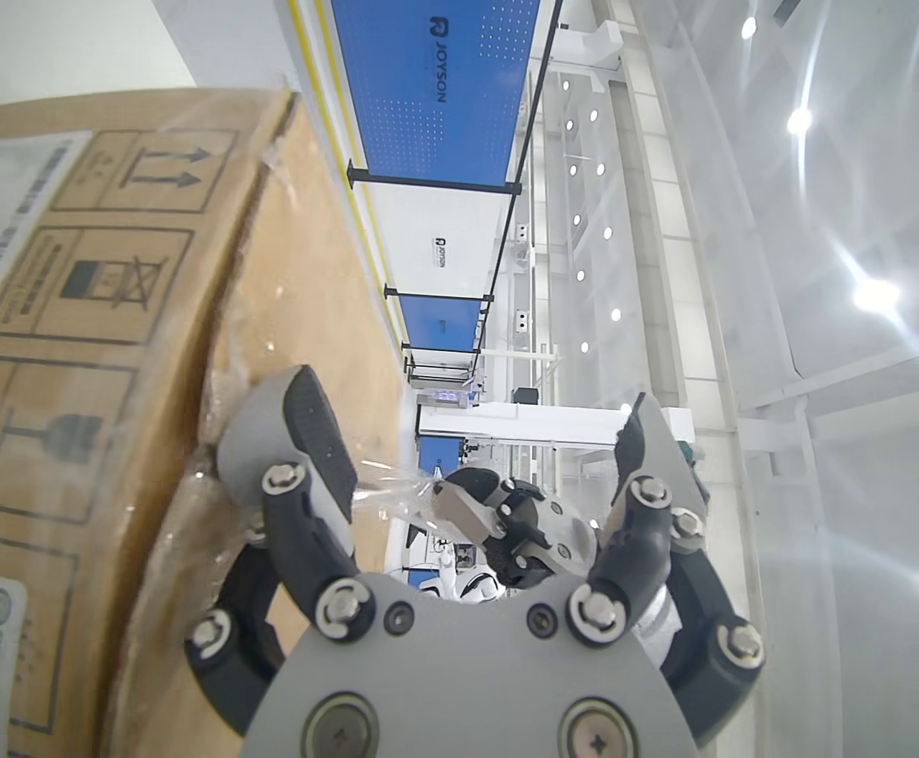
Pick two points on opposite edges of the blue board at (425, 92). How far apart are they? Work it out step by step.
True span ≈ 91.8 cm
Edges: (350, 92), (521, 92)
Span in pixels = 521 − 350 = 171 px
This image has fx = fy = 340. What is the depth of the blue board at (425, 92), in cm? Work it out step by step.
Distance from the camera = focal length × true span / span in pixels = 340 × 91.8 / 171 = 182.5 cm
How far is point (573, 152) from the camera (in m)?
9.006
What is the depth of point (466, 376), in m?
6.034
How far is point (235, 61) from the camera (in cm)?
103.9
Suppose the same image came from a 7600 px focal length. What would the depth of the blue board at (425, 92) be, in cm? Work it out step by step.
Distance from the camera = focal length × true span / span in pixels = 7600 × 91.8 / 171 = 4080.0 cm
